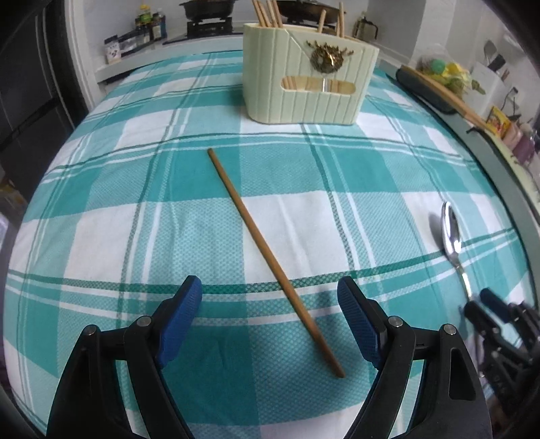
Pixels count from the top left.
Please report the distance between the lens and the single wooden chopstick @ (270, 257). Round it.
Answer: 14cm
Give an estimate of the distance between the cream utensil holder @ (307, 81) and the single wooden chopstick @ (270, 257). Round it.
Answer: 19cm
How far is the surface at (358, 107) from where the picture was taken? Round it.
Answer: 23cm
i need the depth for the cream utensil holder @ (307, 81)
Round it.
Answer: 19cm
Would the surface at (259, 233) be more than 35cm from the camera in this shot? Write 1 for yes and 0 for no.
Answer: 0
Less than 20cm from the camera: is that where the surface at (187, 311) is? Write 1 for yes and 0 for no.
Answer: 1
